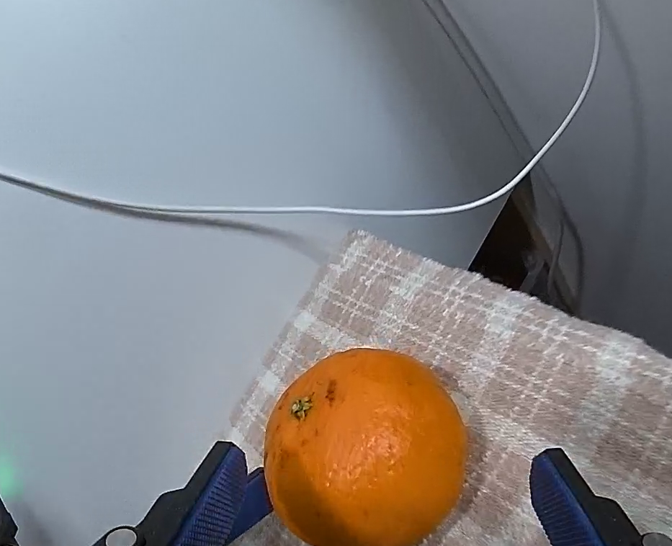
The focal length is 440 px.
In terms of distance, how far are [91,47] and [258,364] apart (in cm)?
18.8

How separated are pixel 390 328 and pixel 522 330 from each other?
0.061m

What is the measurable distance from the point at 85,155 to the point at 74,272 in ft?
0.173

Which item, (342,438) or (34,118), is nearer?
(342,438)

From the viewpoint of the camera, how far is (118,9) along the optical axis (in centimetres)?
15.9

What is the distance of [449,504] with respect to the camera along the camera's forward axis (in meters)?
0.117

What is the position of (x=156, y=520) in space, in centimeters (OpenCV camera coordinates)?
(-3.8, 4.8, 7.4)

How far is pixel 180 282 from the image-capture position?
0.694 feet

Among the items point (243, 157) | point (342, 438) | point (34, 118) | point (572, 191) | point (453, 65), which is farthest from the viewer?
point (572, 191)

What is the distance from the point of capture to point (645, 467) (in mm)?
98

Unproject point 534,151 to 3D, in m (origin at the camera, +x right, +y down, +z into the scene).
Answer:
(0.163, -0.107, 0.339)

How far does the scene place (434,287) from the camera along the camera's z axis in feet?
0.619

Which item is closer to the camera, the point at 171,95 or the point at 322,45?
the point at 171,95

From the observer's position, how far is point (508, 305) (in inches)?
6.34

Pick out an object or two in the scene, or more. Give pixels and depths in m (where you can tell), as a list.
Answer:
- towel (632, 456): 0.103 m
- orange (366, 449): 0.115 m
- white cable (308, 209)

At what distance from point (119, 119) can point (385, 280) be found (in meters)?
0.147

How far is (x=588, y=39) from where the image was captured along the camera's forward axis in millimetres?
206

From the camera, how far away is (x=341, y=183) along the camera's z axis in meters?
0.253
